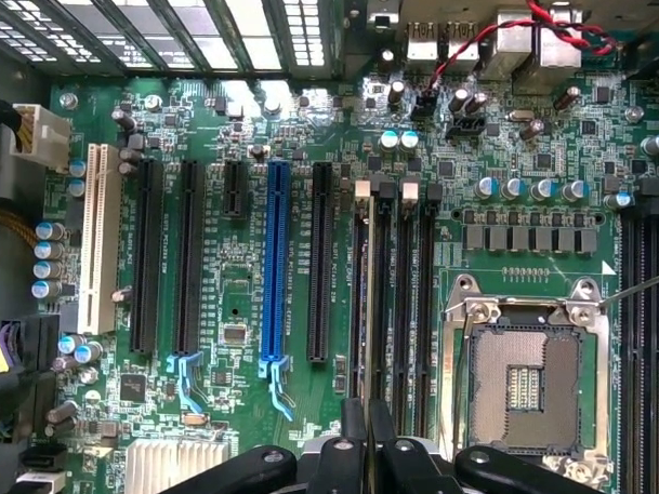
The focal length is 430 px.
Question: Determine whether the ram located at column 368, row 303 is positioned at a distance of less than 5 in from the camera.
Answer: No

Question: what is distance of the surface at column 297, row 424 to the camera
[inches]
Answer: 7.7 in

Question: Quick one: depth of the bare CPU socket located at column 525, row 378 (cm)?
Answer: 19.3 cm

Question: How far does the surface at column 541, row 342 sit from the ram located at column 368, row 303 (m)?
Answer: 0.082 m

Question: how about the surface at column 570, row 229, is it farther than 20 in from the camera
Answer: No

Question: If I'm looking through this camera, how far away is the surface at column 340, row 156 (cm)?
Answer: 20.4 cm

